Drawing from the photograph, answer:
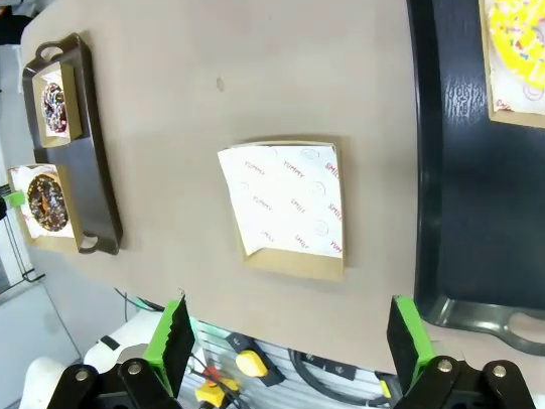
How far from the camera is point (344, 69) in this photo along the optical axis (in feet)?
1.072

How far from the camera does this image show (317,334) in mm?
453

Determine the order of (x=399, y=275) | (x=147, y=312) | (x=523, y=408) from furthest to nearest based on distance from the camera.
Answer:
(x=147, y=312) > (x=399, y=275) > (x=523, y=408)

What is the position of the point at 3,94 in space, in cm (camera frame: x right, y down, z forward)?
(-254.6, -103.8, 269.5)

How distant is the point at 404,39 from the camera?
288 mm

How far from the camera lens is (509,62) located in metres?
0.218

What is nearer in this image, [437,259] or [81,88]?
[437,259]

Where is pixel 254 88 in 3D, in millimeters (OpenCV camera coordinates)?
(-20, -126, 384)

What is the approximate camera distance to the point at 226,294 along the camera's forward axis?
0.517 meters

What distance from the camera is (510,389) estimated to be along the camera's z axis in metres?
0.074

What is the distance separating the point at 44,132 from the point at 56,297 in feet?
11.205

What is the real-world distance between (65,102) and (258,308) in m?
0.450

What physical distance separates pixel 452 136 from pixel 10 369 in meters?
4.308

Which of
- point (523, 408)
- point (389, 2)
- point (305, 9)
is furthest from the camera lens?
point (305, 9)

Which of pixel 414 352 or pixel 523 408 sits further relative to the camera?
pixel 414 352

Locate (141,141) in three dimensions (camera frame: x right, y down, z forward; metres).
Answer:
(-0.191, -0.092, 0.508)

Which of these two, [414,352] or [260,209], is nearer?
[414,352]

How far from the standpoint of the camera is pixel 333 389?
2.207ft

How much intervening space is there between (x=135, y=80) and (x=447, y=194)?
0.426 m

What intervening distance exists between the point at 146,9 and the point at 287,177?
302 millimetres

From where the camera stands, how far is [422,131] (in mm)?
280

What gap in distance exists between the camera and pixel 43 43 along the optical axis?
1.801 feet

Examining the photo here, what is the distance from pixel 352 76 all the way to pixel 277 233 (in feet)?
0.650
